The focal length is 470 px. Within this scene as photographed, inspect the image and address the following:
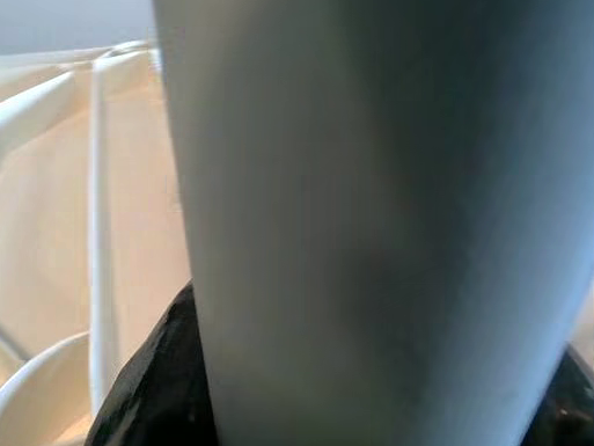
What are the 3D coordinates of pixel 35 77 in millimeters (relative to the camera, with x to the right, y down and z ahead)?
(-149, -83, 265)

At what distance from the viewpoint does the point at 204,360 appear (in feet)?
0.202

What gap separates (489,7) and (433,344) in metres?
0.033

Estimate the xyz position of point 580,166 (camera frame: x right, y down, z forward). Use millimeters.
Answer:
(29, -6, 47)

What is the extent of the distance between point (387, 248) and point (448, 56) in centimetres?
1.9

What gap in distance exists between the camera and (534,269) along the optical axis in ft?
0.165

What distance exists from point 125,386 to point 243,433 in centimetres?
1.8

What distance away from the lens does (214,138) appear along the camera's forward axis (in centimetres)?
4.8

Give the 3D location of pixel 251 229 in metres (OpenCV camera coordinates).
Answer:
(-0.005, 0.001, 0.052)

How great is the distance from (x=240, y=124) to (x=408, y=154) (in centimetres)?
1.7

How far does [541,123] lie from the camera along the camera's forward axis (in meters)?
0.043

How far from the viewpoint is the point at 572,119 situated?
44 millimetres

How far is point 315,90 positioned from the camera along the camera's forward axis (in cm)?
4.3

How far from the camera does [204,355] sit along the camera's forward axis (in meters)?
0.062

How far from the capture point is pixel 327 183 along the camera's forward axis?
4.6 centimetres

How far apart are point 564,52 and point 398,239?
0.022 meters

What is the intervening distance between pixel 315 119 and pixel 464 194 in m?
0.016

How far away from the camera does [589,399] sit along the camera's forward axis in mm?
61
